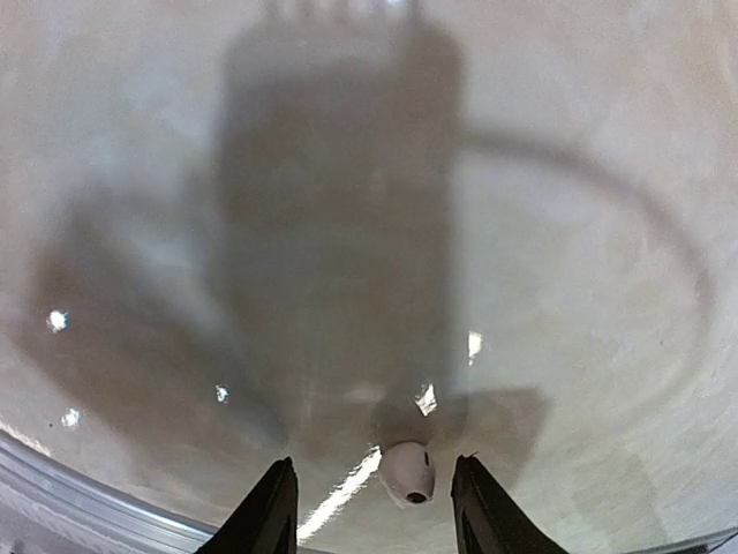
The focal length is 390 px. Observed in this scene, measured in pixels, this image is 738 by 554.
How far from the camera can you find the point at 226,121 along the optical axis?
5.5 cm

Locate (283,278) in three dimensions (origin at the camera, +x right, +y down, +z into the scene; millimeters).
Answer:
(-16, 1, 70)

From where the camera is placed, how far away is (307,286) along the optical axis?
2.79 inches

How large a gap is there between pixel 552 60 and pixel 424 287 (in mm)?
45

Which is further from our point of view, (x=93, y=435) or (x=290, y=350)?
(x=93, y=435)

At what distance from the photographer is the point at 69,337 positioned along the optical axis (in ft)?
0.256

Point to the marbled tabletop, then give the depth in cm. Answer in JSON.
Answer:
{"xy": [346, 173], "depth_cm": 6.0}

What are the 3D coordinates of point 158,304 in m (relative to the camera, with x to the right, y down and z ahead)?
(-0.044, 0.006, 0.073)

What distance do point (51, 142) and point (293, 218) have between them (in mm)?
51

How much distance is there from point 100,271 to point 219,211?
0.032 metres

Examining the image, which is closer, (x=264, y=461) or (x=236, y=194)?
(x=236, y=194)

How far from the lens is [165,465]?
106mm

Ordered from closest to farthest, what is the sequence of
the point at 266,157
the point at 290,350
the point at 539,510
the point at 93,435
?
1. the point at 266,157
2. the point at 290,350
3. the point at 93,435
4. the point at 539,510

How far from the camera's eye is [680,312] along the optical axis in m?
0.077

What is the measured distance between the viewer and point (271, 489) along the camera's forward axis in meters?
0.076

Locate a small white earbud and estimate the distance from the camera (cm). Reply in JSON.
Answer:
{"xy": [407, 471], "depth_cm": 8.7}

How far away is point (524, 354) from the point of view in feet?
0.265

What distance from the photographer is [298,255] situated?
0.222 ft

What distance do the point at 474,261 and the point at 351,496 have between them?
3.48 inches
